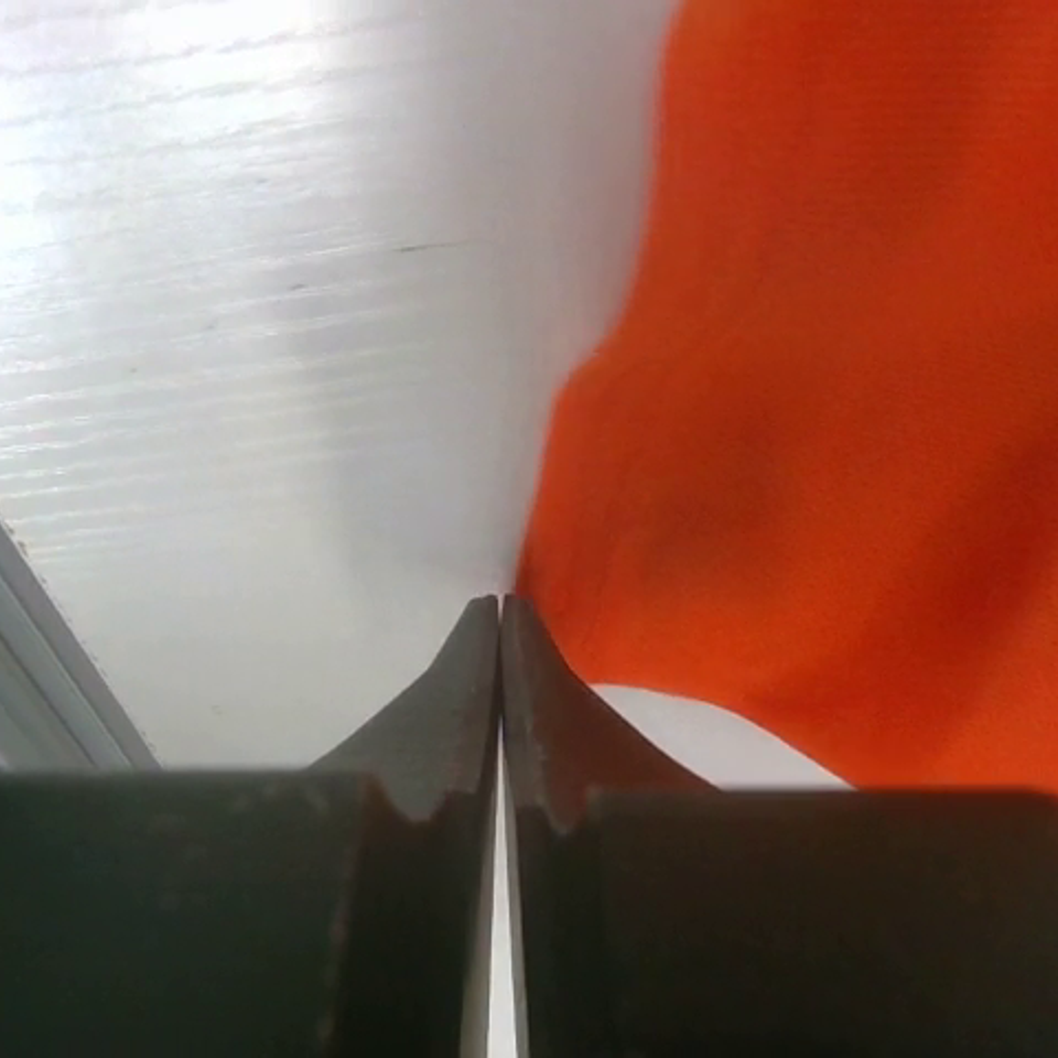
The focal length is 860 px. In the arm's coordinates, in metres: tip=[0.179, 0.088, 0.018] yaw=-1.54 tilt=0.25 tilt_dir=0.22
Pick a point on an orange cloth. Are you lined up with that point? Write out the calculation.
Orange cloth: pixel (873, 486)
Where the gripper would land: (497, 589)
Gap right in the picture ≈ 0.062 m
Gap up in the picture ≈ 0.027 m
Picture right, in the arm's axes = (cos(yaw), sin(yaw)) = (cos(-1.54), sin(-1.54)) = (0.031, -1.000)
Picture up, in the arm's axes = (-sin(yaw), cos(yaw)) = (1.000, 0.031)
Move = gap right · picture right + gap up · picture up = 0.062 · (0.031, -1.000) + 0.027 · (1.000, 0.031) = (0.029, -0.061) m
New position = tip + move = (0.179, 0.088) + (0.029, -0.061) = (0.208, 0.027) m
Length of the move = √(0.029² + (-0.061)²) = 0.068 m
Lined up (within 0.02 m)? 0.068 ≥ 0.02, so no
